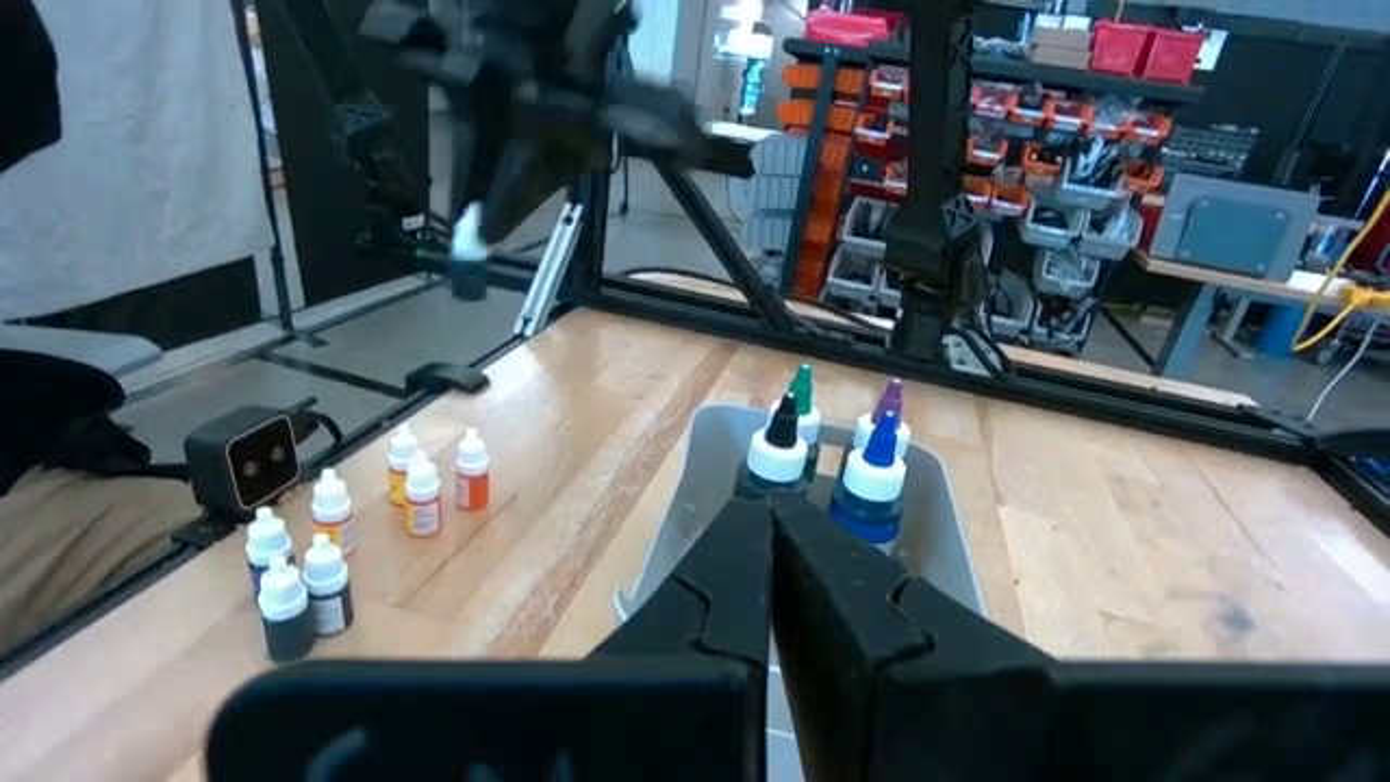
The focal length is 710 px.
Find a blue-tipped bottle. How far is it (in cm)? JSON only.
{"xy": [865, 500], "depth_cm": 33.0}
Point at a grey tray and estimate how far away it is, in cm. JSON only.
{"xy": [928, 546], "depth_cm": 35.4}
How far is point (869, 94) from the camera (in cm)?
225.8
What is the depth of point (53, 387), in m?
0.583
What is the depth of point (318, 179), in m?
2.574
